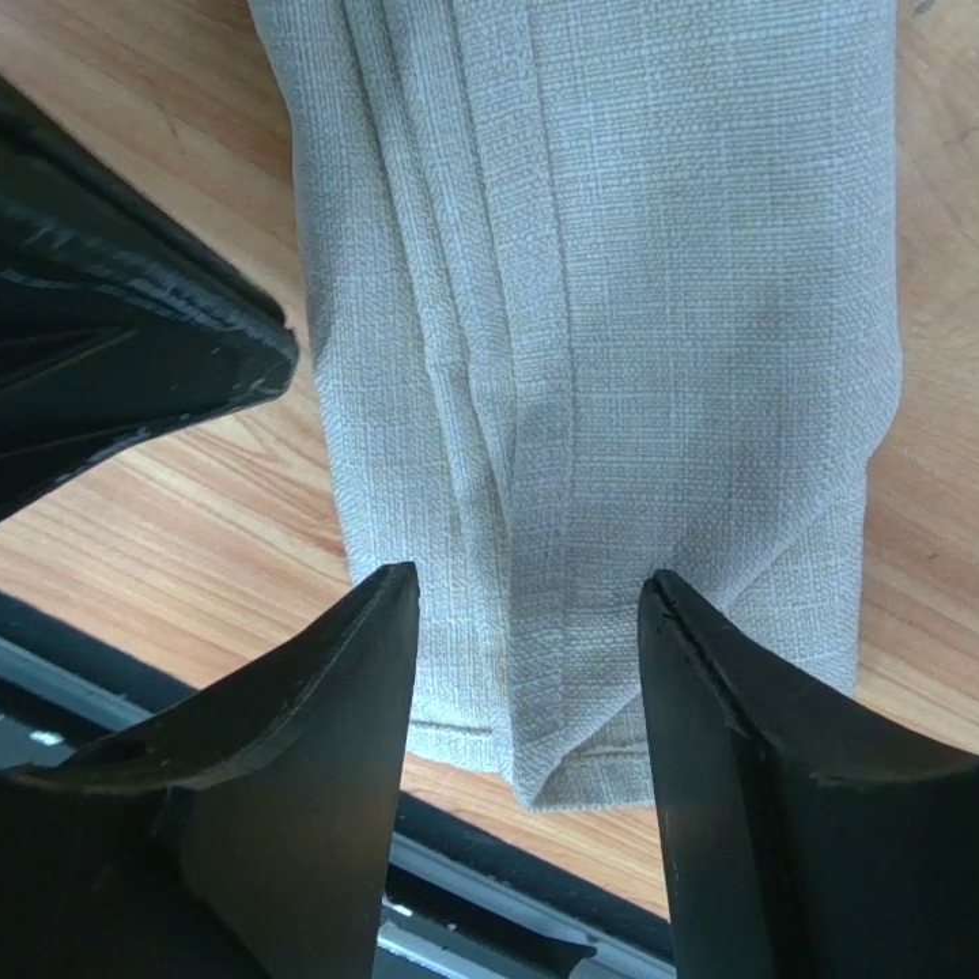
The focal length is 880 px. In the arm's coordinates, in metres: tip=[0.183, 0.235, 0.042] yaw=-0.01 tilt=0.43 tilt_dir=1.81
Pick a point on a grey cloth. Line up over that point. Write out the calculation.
Grey cloth: pixel (594, 167)
Spot straight below the gripper: (529, 554)
Offset right in the image: about 0.009 m
Offset up in the image: about 0.065 m
Image right, in the arm's axes = (cos(yaw), sin(yaw)) = (cos(-0.01), sin(-0.01)) = (1.000, -0.010)
Image up, in the arm's axes = (-sin(yaw), cos(yaw)) = (0.010, 1.000)
Move = offset right * image right + offset up * image up = 0.009 * (1.000, -0.010) + 0.065 * (0.010, 1.000) = (0.010, 0.065) m
Target = tip + move = (0.183, 0.235) + (0.010, 0.065) = (0.193, 0.300) m
Distance to move = sqrt(0.010^2 + 0.065^2) = 0.066 m
Lined up to begin with (within 0.02 m)? 0.066 >= 0.02, so no
